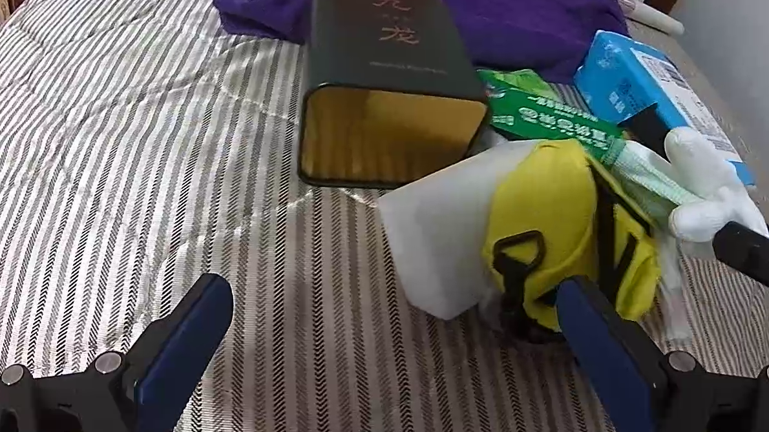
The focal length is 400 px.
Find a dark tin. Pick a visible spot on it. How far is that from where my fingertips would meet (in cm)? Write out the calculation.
Where the fingertips would meet: pixel (395, 270), depth ≈ 13.1 cm
Dark tin: pixel (383, 78), depth ≈ 15.5 cm
Ahead = object depth − fingertip depth = 15.5 − 13.1 = 2.4 cm
Right of the fingertips ≈ -0.5 cm
Down from the fingertips ≈ -7.0 cm
Total distance = √(ahead² + right² + down²) = √(2.4² + (-0.5)² + (-7.0)²) = 7.4 cm
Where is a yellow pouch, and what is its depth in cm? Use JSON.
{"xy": [557, 220], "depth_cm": 12.9}
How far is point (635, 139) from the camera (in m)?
0.22
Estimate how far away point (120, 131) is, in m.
0.18
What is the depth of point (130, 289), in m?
0.14
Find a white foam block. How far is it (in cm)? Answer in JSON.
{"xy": [441, 226], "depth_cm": 14.2}
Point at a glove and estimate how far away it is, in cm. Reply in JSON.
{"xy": [702, 188], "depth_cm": 13.5}
